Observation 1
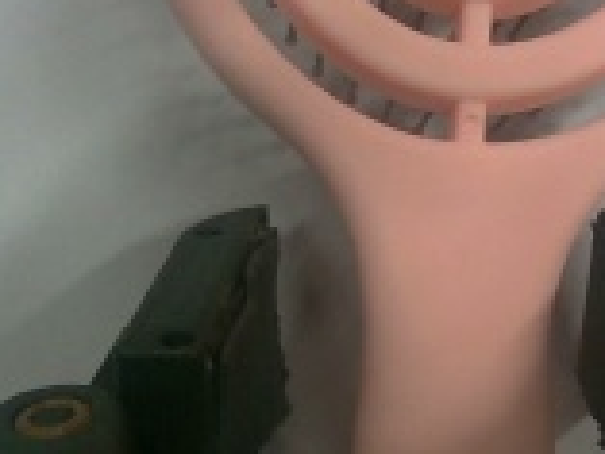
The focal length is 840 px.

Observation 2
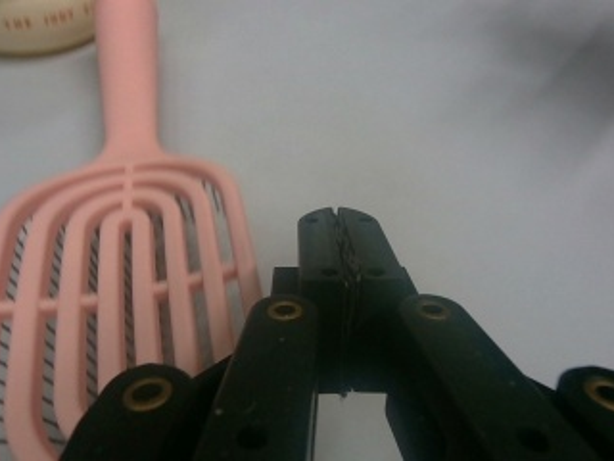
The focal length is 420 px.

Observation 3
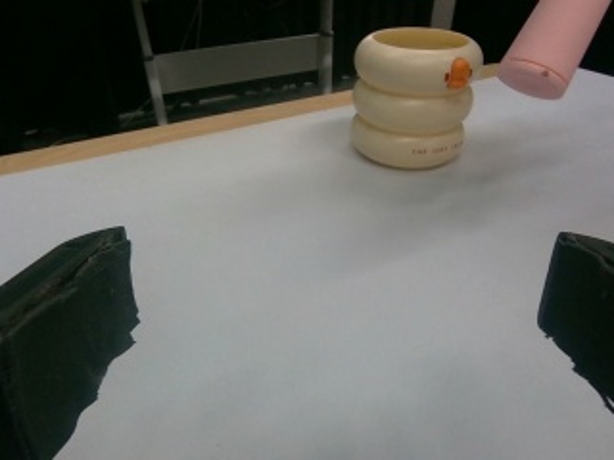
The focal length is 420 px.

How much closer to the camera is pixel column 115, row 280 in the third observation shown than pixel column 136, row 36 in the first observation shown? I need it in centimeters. 3.2 centimetres
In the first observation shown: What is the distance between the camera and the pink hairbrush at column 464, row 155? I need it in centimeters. 7.5 centimetres
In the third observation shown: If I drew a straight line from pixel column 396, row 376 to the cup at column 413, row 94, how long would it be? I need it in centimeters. 21.6 centimetres
